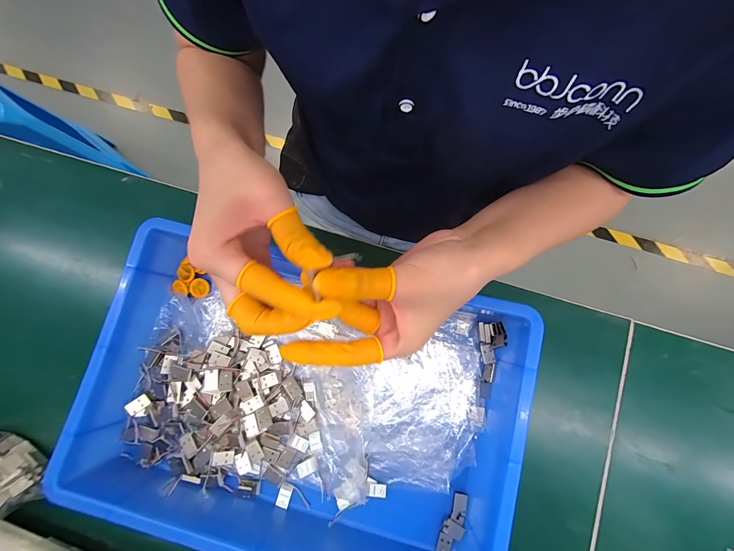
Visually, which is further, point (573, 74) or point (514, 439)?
point (514, 439)

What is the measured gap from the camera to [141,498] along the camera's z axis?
275 mm

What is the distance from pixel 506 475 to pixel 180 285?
0.345 meters

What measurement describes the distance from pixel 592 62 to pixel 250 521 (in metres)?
0.425

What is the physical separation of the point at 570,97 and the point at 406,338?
17.6 centimetres

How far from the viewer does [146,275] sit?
295mm

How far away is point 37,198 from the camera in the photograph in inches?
14.75

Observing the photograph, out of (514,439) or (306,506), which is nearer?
(514,439)

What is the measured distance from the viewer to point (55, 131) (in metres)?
0.936

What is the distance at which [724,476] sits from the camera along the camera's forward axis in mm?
292

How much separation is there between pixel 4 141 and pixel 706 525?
2.767ft

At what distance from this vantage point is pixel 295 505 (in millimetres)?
292

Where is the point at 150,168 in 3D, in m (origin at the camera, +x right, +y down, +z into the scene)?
(-1.035, -0.511, 1.487)

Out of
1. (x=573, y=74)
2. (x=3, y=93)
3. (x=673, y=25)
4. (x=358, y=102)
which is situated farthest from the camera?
(x=3, y=93)

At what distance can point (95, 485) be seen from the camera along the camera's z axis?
0.865 ft

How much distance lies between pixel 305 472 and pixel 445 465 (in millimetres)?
128

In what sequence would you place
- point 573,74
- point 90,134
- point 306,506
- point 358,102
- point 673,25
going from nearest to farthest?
point 673,25 → point 573,74 → point 358,102 → point 306,506 → point 90,134

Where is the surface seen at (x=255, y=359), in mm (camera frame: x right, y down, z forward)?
(-108, 81, 301)

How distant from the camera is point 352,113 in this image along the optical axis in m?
0.251

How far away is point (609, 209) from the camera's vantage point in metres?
0.279

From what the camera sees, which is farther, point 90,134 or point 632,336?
point 90,134

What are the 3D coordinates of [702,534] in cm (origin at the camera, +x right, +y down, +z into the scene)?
(30.7, 23.7, 28.5)

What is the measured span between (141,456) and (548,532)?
392mm
